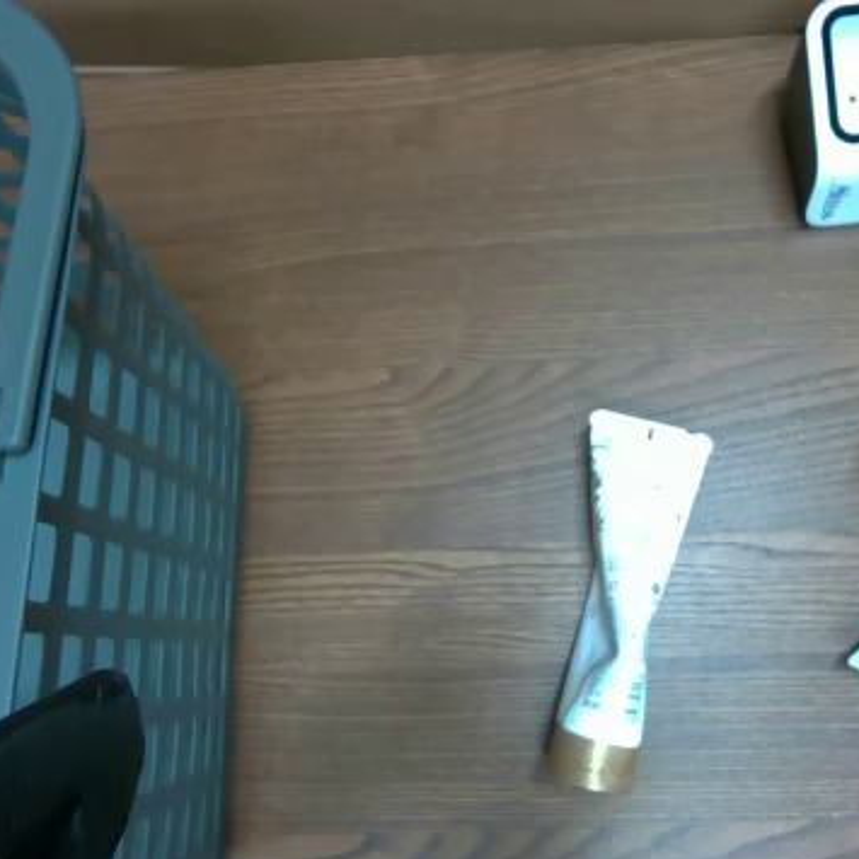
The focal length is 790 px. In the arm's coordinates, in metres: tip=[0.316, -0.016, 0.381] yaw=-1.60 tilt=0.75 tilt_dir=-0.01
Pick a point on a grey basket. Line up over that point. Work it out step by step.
Grey basket: pixel (6, 424)
Going straight down, the gripper lands at: (546, 684)
Gap right in the picture ≈ -0.157 m
Gap up in the picture ≈ 0.072 m
Picture right, in the arm's axes = (cos(yaw), sin(yaw)) = (cos(-1.60), sin(-1.60)) = (-0.029, -1.000)
Picture up, in the arm's axes = (-sin(yaw), cos(yaw)) = (1.000, -0.029)
Move = gap right * picture right + gap up * picture up = -0.157 * (-0.029, -1.000) + 0.072 * (1.000, -0.029) = (0.077, 0.155) m
New position = tip + move = (0.316, -0.016) + (0.077, 0.155) = (0.393, 0.139) m
Distance to move = sqrt(0.077^2 + 0.155^2) = 0.173 m
Lined up already (within 0.02 m)? 0.173 >= 0.02, so no
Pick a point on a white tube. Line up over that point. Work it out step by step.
White tube: pixel (644, 456)
Going straight down, the gripper lands at: (546, 684)
Gap right in the picture ≈ 0.057 m
Gap up in the picture ≈ 0.132 m
Picture right, in the arm's axes = (cos(yaw), sin(yaw)) = (cos(-1.60), sin(-1.60)) = (-0.029, -1.000)
Picture up, in the arm's axes = (-sin(yaw), cos(yaw)) = (1.000, -0.029)
Move = gap right * picture right + gap up * picture up = 0.057 * (-0.029, -1.000) + 0.132 * (1.000, -0.029) = (0.130, -0.061) m
New position = tip + move = (0.316, -0.016) + (0.130, -0.061) = (0.446, -0.077) m
Distance to move = sqrt(0.130^2 + (-0.061)^2) = 0.144 m
Lined up already (within 0.02 m)? 0.144 >= 0.02, so no
